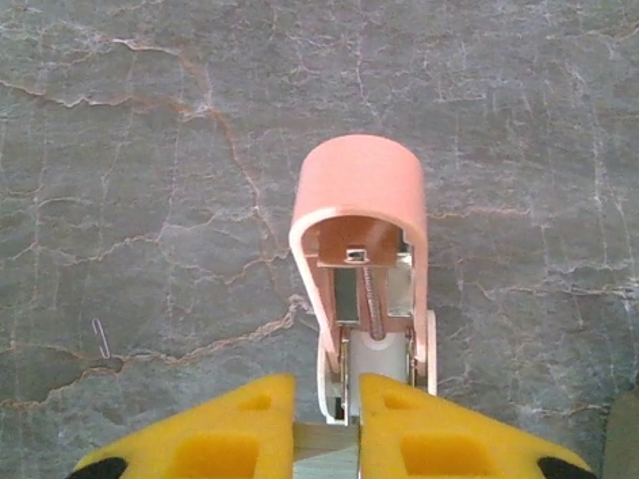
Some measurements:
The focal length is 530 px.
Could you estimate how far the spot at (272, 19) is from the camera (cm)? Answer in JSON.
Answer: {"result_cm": 16.0}
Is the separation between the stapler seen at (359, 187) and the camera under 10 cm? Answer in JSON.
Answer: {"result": true}
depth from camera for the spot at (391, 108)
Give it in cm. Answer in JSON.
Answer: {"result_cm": 15.1}
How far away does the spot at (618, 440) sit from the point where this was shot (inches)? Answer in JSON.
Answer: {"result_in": 5.0}
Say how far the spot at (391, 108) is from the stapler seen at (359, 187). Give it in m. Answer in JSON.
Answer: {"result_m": 0.080}
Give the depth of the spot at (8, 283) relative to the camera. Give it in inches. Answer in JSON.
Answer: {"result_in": 6.6}
